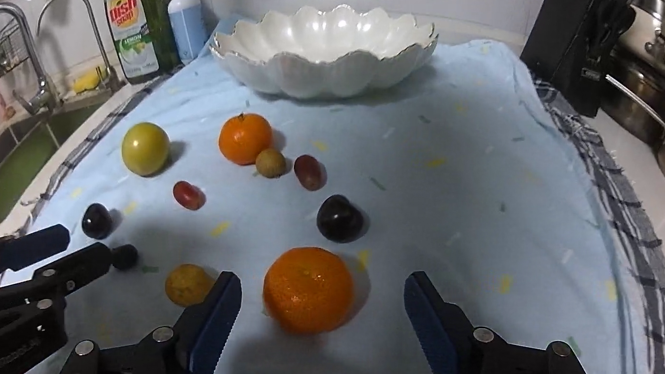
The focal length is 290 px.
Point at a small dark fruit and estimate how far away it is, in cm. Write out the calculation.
Pixel: (338, 221)
Edges: (322, 204), (357, 238)
Size in the image = √((357 - 322)² + (238 - 204)²) = 49 px
Real size ≈ 2.9 cm
Distance = focal length · real size / size in the image = 290 · 2.9 / 49 = 17.2 cm
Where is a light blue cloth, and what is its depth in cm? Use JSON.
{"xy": [471, 188], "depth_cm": 20.4}
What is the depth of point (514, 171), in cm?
21.4
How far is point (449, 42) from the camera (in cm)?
43.5
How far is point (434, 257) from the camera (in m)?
0.166
